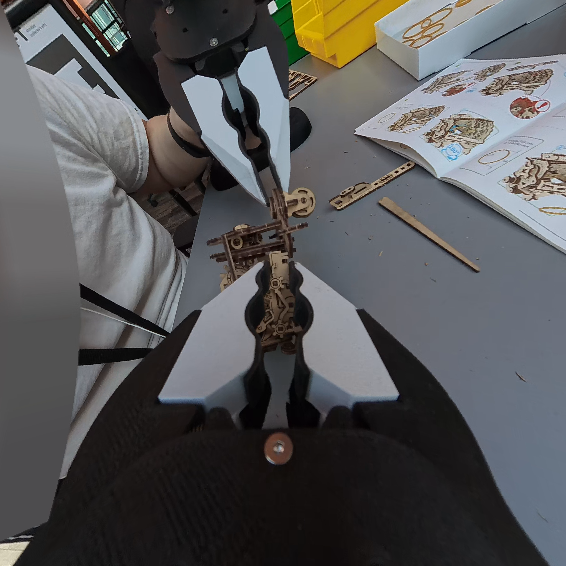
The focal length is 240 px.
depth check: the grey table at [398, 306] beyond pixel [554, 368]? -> yes
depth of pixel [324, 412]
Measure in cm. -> It's 7 cm away.
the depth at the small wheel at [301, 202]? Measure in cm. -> Looks like 16 cm.
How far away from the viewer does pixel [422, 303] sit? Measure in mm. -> Roughly 161 mm.
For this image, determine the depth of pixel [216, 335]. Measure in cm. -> Depth: 8 cm.
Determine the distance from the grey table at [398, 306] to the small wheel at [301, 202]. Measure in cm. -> ~10 cm
